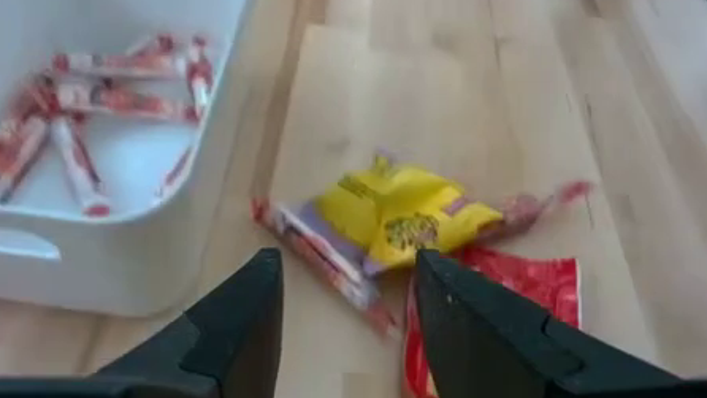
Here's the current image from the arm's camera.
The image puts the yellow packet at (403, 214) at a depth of 23.3 cm.
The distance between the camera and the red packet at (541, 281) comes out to 23.8 cm.
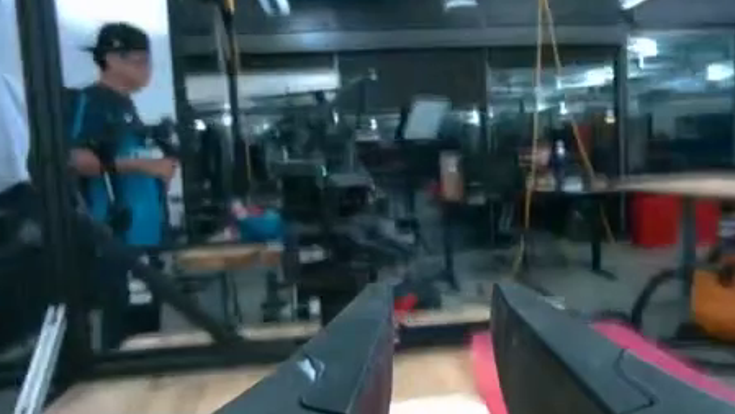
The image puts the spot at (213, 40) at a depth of 357.7 cm.
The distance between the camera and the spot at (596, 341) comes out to 7.5 cm.
